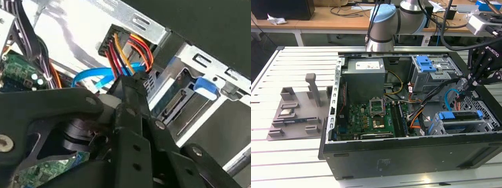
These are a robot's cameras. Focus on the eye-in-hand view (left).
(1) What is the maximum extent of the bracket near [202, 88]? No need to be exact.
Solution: About 2 cm
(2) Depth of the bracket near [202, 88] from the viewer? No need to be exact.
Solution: About 18 cm
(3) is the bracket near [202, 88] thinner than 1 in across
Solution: Yes
